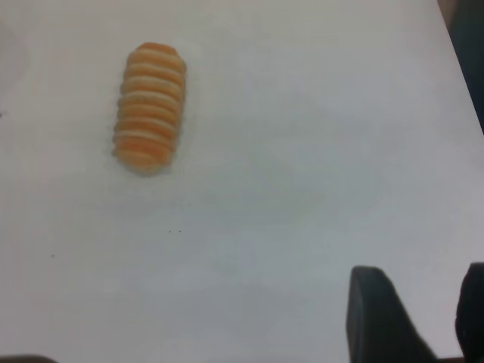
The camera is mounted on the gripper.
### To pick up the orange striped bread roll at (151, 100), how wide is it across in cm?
6.1 cm

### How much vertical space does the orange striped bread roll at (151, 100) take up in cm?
4.2 cm

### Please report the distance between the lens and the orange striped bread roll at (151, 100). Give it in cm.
45.3 cm

